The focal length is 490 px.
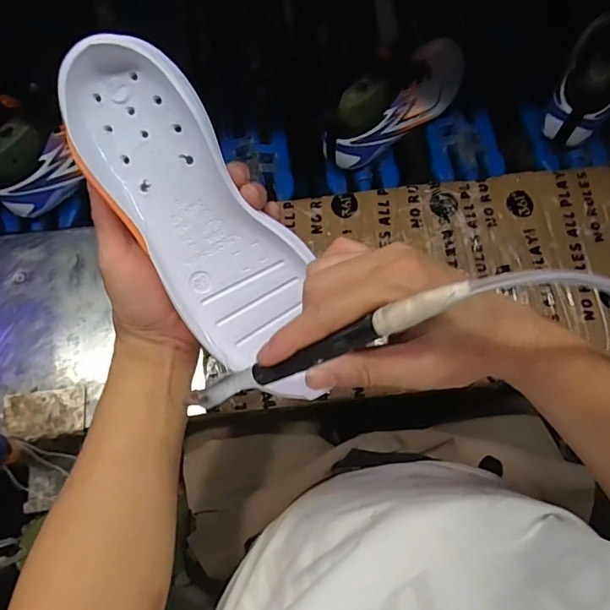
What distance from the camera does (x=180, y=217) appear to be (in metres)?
0.330

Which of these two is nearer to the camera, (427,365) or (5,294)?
(427,365)

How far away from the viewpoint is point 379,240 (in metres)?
0.557

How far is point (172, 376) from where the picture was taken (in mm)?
354

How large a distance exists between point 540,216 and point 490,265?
0.090 meters

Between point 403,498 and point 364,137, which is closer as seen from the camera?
point 403,498

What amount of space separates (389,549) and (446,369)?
12.4 centimetres

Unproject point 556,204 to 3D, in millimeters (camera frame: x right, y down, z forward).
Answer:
(294, -118, 568)

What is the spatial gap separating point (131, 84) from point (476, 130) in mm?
490

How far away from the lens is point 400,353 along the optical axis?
0.838 feet

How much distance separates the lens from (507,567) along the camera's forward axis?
10.83 inches

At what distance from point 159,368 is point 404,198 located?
360mm

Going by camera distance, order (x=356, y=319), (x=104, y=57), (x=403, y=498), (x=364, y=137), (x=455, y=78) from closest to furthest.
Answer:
1. (x=356, y=319)
2. (x=104, y=57)
3. (x=403, y=498)
4. (x=364, y=137)
5. (x=455, y=78)

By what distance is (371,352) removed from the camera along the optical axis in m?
0.258

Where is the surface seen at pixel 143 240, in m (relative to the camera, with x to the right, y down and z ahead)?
(-0.106, -0.043, 0.319)

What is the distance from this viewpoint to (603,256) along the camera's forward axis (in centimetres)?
54.8

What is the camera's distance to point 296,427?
1.910ft

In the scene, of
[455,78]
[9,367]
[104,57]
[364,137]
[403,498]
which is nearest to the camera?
[104,57]

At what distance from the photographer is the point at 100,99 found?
1.023 feet

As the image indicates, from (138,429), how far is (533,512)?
0.270 metres

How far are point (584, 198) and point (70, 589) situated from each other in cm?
61.7

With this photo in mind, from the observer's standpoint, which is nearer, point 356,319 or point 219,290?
point 356,319

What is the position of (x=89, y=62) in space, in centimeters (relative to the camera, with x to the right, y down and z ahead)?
(-13.2, -14.9, 29.8)
